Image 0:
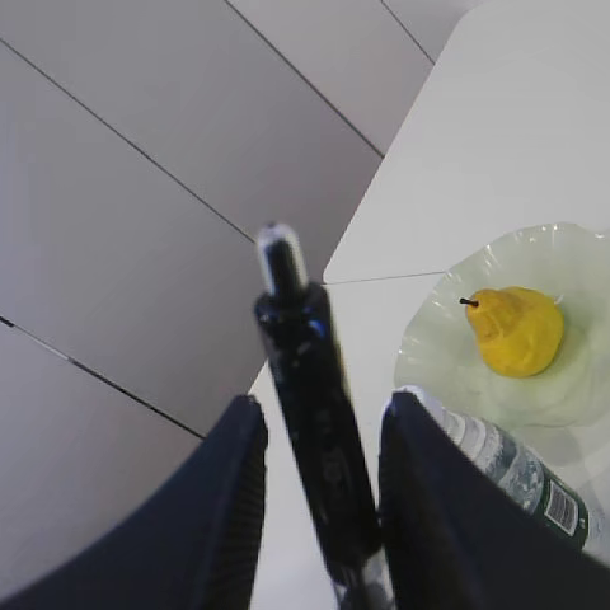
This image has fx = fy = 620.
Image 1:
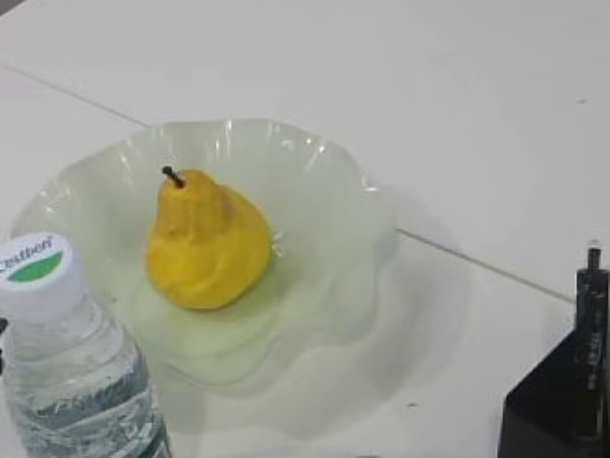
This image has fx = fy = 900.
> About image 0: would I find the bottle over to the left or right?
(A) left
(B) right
B
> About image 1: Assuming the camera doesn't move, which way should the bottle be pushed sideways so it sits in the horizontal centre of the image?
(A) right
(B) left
A
